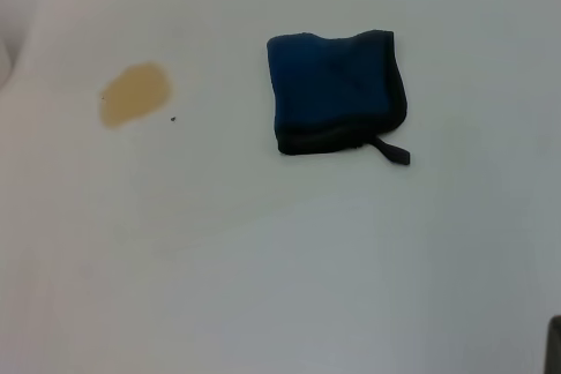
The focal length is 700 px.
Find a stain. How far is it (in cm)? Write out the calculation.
Position in the image: (140, 91)
Endpoints: (101, 105), (167, 79)
Apparent size = sqrt((167 - 101)^2 + (105 - 79)^2) = 71 px
Physical size ≈ 5.9 cm
Distance = focal length * physical size / apparent size = 700 * 5.9 / 71 = 58.2 cm
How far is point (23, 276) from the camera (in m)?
0.514
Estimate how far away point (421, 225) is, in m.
0.517
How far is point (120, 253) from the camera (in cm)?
51.9
